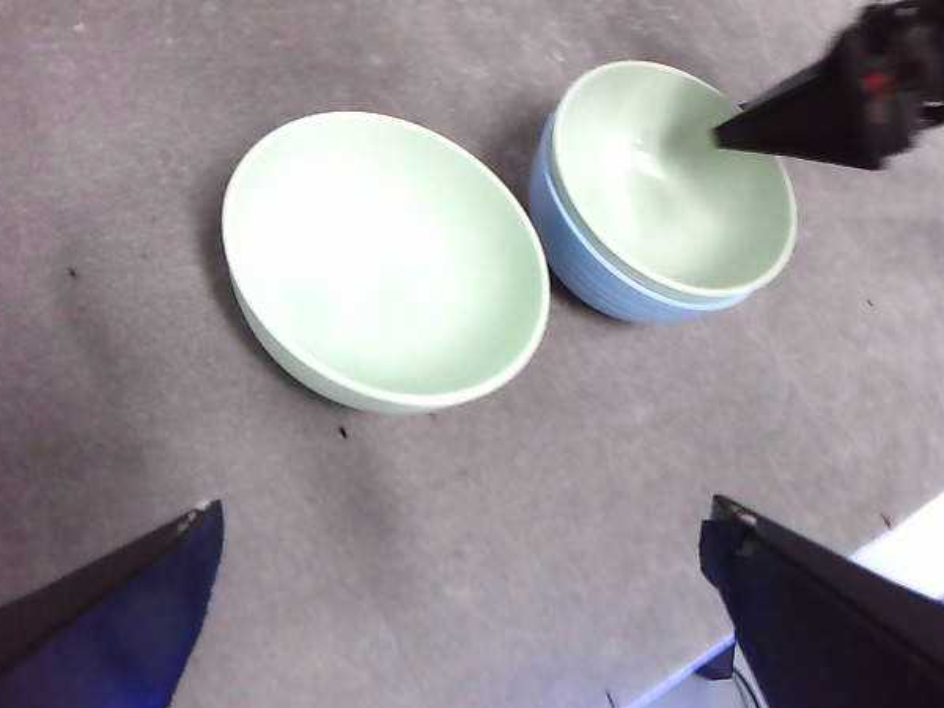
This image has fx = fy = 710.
end effector centering move for the white floor strip near <911, 557>: Right 27.2 cm and down 18.6 cm.
jaw tips to the white floor strip near <911, 557> forward along the gripper's axis: 26.9 cm.
